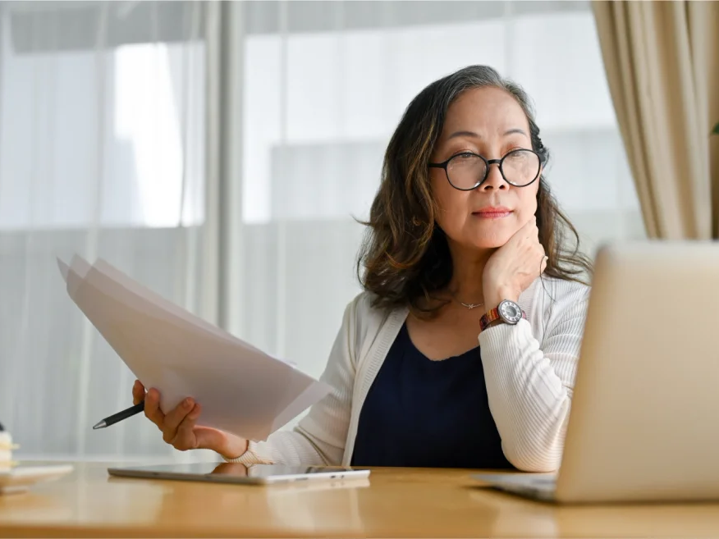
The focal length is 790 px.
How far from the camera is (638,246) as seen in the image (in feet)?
1.95

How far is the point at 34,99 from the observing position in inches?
135

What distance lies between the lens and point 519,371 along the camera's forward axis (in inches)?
49.3

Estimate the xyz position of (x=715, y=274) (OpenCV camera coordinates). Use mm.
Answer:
(270, 4, 604)

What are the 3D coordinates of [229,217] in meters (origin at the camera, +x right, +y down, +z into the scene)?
(-0.54, -0.21, 3.26)

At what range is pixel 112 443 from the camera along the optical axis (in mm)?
3249

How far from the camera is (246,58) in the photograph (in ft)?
10.8

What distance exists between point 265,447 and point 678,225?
6.14 feet

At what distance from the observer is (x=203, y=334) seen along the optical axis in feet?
3.18

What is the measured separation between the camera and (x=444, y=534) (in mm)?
527

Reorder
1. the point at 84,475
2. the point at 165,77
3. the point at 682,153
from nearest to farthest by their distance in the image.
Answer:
the point at 84,475
the point at 682,153
the point at 165,77

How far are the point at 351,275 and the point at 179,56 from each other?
1182 mm

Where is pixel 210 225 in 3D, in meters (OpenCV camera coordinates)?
(-0.61, -0.18, 3.26)

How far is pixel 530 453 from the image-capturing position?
1.23 meters

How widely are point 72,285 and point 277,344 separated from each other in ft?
6.95

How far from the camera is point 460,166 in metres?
1.60

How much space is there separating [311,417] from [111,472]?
68 cm

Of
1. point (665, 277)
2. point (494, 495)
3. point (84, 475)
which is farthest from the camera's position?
point (84, 475)

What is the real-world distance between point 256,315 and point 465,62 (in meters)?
1.31

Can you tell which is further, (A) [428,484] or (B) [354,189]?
(B) [354,189]

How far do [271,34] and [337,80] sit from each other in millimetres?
361

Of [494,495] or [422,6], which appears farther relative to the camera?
[422,6]

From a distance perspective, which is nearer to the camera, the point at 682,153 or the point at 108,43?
the point at 682,153
